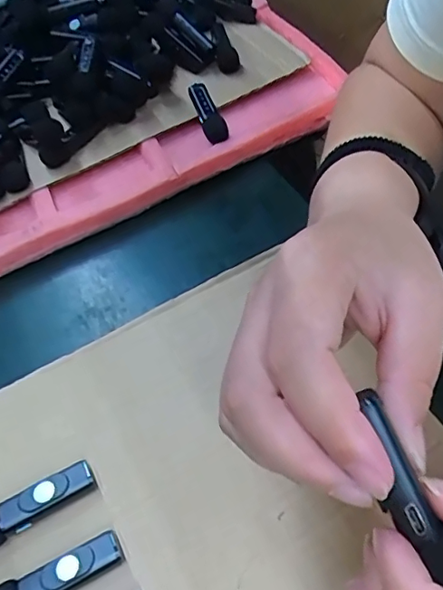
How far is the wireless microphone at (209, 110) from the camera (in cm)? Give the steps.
Edges: (193, 83), (222, 142)
Physical size across the view ≈ 5.5 cm
Size in the image = √((222 − 193)² + (142 − 83)²) = 66 px
Focal length ≈ 530 px
Depth = focal length × physical size / size in the image = 530 × 5.5 / 66 = 44.2 cm
